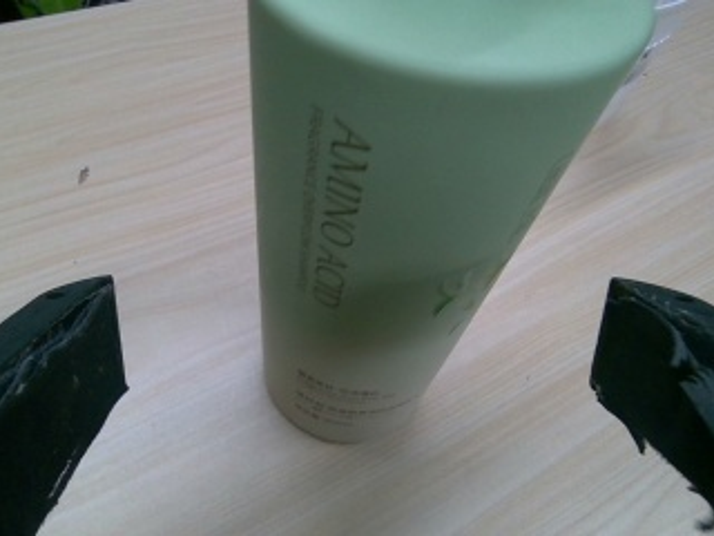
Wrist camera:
Input: How much distance separates the camera from pixel (485, 126) (cm)? Just the number.
Output: 8.2
Input: What's farther from the viewpoint: the bottle at (398, 211) or pixel (338, 472)?
Output: pixel (338, 472)
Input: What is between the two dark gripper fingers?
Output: A green bottle
Input: Estimate the distance between the camera and pixel (547, 83). Measure in cm. Just the number.
Output: 7.8
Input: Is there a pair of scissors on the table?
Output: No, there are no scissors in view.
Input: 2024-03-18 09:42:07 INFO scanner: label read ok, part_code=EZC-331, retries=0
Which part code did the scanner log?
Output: The logged part code is EZC-331.
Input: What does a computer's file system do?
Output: It organises how files are stored on a drive and how they are found again.
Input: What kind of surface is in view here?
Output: A pale wood-grain tabletop
